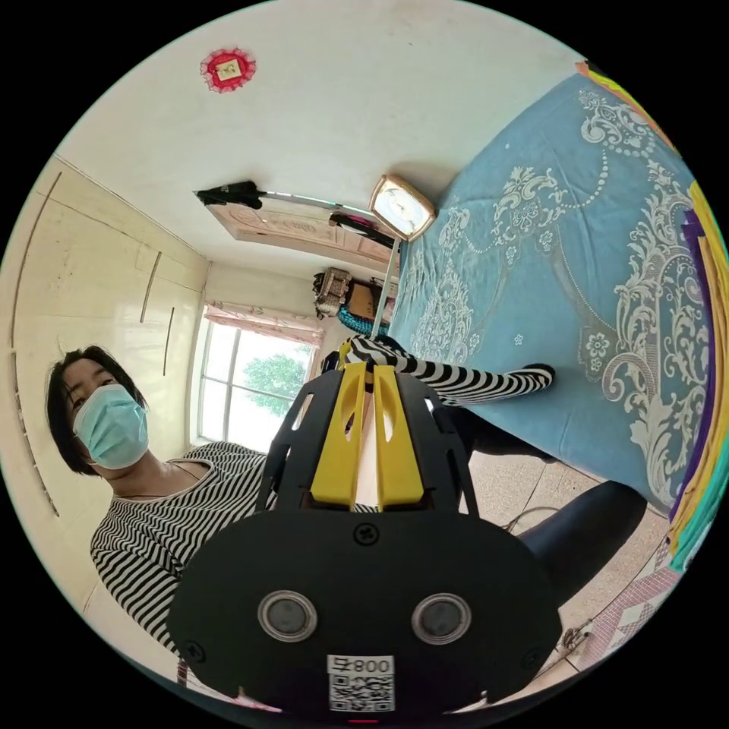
Which one's further back, pixel (x=390, y=245) or pixel (x=522, y=247)?
=> pixel (x=390, y=245)
Tell me if pixel (x=321, y=327) is nearer to the camera than 700 cm. Yes or no?
=> Yes
Need to know the nearer one: pixel (x=235, y=314) or pixel (x=464, y=424).
=> pixel (x=464, y=424)
So how far away from us is pixel (x=527, y=323) in this picture in centimeters? Digits only.
=> 49
Does pixel (x=301, y=348) fall at a range of less than 300 cm from the camera? Yes or no?
=> No
